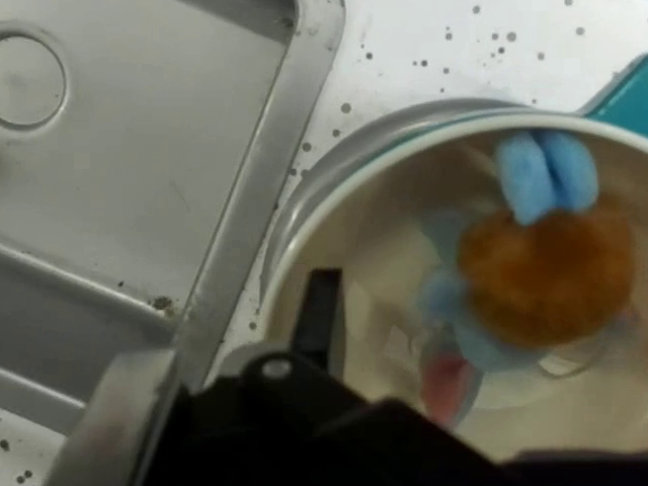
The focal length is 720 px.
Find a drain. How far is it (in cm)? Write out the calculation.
Location: (20, 76)
Endpoints: (18, 35), (18, 127)
Size in the image = 127 - 35 = 92 px
True size ~ 3.8 cm
Distance = focal length * true size / size in the image = 720 * 3.8 / 92 = 29.7 cm
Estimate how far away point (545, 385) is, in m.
0.208
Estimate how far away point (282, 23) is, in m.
0.293
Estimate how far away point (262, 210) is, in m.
0.236
